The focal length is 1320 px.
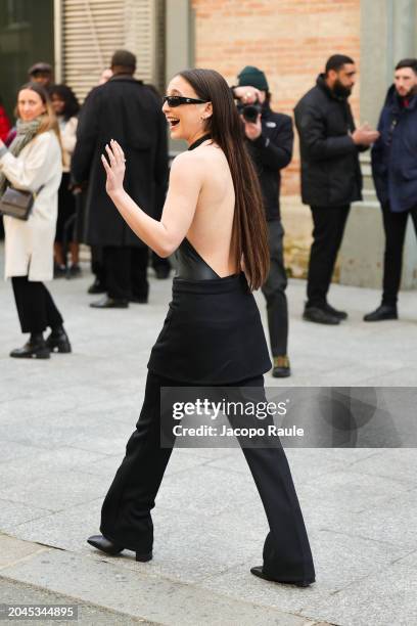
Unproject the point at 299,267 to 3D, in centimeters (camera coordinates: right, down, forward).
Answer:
(89, -44, 1282)

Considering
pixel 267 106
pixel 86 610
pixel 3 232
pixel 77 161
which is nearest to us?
pixel 86 610

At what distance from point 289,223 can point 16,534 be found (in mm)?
7846

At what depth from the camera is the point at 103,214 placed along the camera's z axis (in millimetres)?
11320

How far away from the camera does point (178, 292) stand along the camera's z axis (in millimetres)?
4680

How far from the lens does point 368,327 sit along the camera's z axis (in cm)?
1035

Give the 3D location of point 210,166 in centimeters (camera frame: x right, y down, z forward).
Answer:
(1, -50, 453)

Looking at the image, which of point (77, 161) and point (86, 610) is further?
point (77, 161)

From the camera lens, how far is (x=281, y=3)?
1270 cm

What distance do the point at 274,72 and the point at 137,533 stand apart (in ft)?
27.8

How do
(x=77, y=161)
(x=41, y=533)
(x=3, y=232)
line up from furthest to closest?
(x=3, y=232) > (x=77, y=161) > (x=41, y=533)

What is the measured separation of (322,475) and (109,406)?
179 centimetres

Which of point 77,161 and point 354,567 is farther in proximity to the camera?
point 77,161

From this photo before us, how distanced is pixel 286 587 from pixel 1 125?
35.0 ft

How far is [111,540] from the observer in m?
4.96

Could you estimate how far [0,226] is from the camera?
16078mm

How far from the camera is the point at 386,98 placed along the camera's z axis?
10.6 metres

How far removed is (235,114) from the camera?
4.63m

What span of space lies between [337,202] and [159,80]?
12.8ft

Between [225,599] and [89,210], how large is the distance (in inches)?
280

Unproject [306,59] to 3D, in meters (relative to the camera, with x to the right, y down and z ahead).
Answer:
(0.93, -2.40, 12.55)

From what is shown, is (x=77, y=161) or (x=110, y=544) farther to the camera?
(x=77, y=161)

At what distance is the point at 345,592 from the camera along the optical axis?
464cm
